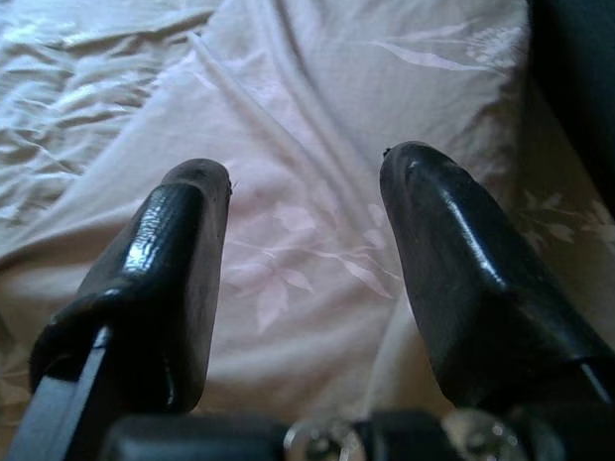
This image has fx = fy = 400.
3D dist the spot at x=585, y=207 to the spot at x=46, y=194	577 mm
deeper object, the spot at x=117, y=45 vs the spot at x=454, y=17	the spot at x=117, y=45
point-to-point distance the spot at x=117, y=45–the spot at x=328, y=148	504 mm
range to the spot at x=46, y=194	459 mm
